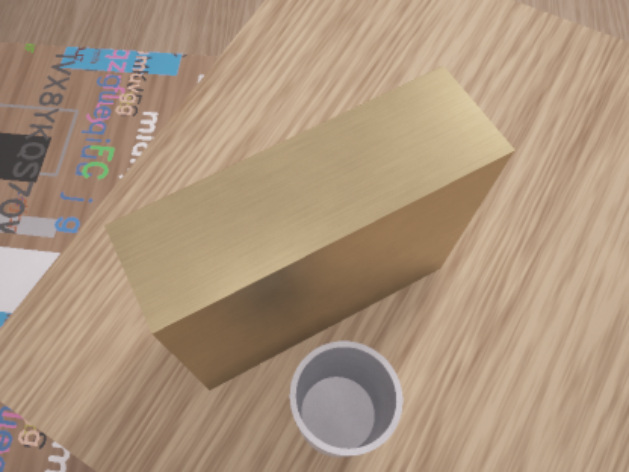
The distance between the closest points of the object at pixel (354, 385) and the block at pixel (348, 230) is 2.1 cm.
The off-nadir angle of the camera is 25°.
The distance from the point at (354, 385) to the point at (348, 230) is 12.9 cm.
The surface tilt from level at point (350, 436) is 0°.
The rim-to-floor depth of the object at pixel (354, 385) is 6.4 cm.
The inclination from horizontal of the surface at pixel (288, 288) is 90°.
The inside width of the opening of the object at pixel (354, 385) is 4.5 cm.
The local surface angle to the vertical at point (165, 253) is 90°.
